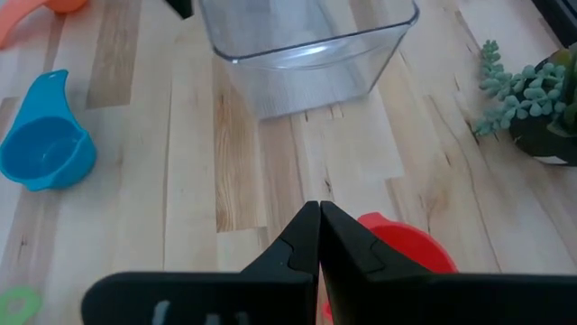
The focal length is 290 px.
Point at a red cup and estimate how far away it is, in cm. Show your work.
Position in the image: (411, 242)
Opposite edges: (367, 215), (457, 269)
Apparent span = √((457 − 367)² + (269 − 215)²) = 105 px
Real span ≈ 6.6 cm
Depth = focal length × real span ÷ apparent span = 290 × 6.6 ÷ 105 = 18.2 cm
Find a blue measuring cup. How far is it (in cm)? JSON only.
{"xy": [47, 149], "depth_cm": 26.9}
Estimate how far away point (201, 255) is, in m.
0.240
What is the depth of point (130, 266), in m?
0.235
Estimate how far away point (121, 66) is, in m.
0.327
